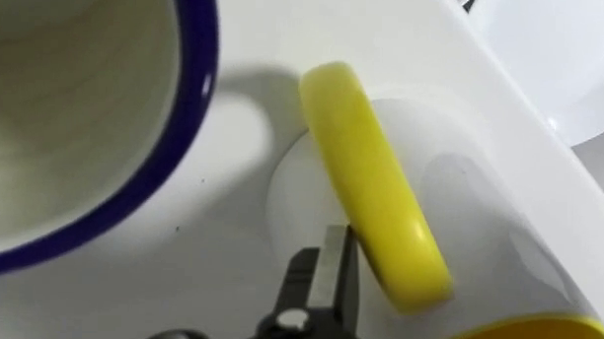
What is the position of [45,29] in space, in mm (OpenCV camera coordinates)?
(-66, -37, 189)

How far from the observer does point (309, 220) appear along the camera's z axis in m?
0.204

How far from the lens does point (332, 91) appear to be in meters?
0.175

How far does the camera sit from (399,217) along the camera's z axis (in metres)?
0.153

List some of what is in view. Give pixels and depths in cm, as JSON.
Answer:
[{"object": "yellow handle", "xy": [374, 185], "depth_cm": 15.6}]

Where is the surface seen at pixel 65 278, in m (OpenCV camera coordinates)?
(-0.078, 0.036, 0.241)

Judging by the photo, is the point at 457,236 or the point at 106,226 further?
the point at 457,236

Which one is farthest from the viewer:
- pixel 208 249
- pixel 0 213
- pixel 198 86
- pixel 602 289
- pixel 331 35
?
pixel 602 289

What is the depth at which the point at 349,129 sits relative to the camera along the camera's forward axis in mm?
166

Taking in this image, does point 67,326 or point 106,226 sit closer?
point 106,226

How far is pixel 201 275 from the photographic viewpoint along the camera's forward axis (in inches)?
10.03

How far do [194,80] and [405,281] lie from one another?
2.69 inches

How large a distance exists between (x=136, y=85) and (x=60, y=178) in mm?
23

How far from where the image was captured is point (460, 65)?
0.724ft

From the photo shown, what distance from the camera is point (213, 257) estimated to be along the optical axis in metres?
0.251

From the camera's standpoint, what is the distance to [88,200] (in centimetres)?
12.7

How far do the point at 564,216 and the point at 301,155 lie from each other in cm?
13.2

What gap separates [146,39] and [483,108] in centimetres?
13.0
